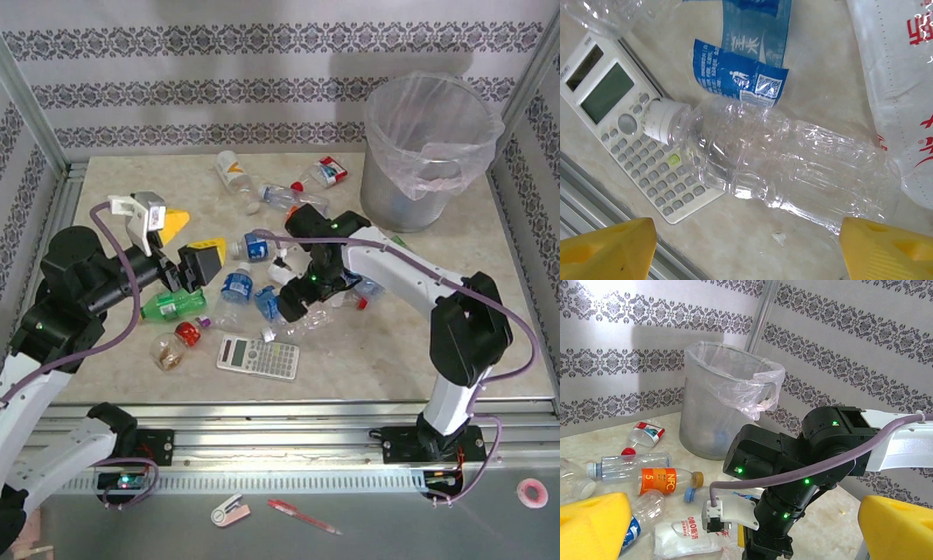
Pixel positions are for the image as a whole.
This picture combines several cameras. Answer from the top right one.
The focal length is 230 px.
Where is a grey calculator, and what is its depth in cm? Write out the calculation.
Location: (623, 116)
Opposite edges: (574, 49), (702, 207)
Span in pixels = √((702 − 574)² + (207 − 49)²) = 203 px
True span ≈ 17.0 cm
Distance = focal length × true span ÷ span in pixels = 230 × 17.0 ÷ 203 = 19.3 cm
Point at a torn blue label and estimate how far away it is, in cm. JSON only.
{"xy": [735, 76], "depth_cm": 11.0}
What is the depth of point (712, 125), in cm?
19.1
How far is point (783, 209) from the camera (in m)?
0.200
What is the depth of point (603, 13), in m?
0.177
